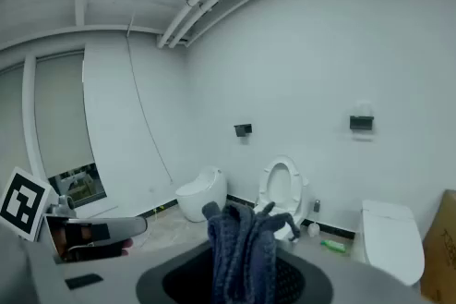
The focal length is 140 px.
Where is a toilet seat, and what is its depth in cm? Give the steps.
Position in the image: (281, 183)
Edges: (260, 181), (302, 186)
Size in the image = √((302 − 260)² + (186 − 181)²) = 42 px
True size ≈ 34.6 cm
Depth = focal length × true size / size in the image = 140 × 34.6 / 42 = 115.3 cm
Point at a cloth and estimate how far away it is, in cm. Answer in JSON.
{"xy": [242, 237], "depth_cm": 7.9}
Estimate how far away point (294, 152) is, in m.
1.269
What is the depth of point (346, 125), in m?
0.890
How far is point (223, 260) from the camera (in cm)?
7.6
